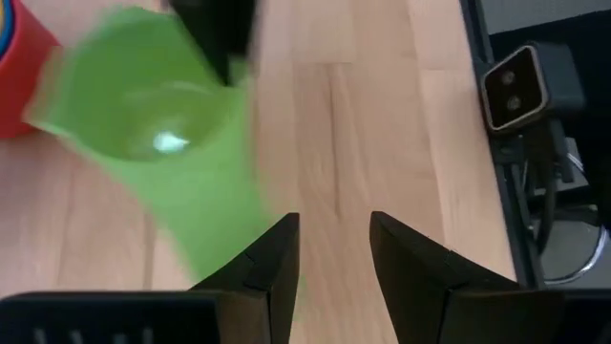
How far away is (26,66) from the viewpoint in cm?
15.9

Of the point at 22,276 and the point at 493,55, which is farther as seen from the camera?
the point at 493,55

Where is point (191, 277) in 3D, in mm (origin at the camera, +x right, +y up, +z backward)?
(-69, -60, -181)

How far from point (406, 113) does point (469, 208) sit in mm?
78

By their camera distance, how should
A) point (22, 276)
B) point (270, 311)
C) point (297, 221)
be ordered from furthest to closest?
point (22, 276), point (297, 221), point (270, 311)

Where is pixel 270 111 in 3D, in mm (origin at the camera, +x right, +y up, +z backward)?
(-25, 44, -211)

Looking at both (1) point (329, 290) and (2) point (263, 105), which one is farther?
(2) point (263, 105)

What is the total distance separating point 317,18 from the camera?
23.2 cm

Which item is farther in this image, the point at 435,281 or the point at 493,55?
the point at 493,55

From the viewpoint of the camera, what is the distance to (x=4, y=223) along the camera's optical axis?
0.586 ft

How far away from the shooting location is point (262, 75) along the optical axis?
0.710 ft

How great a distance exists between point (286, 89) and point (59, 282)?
0.590 ft

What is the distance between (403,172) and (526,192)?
89mm

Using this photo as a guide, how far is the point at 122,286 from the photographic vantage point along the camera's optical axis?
176 mm

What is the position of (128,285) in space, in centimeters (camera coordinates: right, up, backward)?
(-10.4, -6.3, -17.7)

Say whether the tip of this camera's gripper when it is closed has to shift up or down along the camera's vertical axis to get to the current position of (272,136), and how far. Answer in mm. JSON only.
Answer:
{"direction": "up", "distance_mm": 45}

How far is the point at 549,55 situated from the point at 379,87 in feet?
0.330

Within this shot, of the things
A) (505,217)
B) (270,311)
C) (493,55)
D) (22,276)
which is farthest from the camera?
(493,55)

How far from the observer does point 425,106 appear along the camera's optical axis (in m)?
0.223

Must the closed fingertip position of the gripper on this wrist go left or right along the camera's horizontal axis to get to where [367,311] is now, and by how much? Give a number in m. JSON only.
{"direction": "right", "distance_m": 0.025}

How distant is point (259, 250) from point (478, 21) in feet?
0.884

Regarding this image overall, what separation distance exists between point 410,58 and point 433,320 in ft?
0.695

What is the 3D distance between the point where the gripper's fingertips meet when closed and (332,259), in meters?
0.088

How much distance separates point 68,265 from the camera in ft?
0.579

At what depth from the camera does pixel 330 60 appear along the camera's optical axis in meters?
0.225

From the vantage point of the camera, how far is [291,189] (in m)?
0.199

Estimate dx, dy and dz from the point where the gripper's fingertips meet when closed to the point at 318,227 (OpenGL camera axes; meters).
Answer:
(-0.004, -0.014, -0.085)
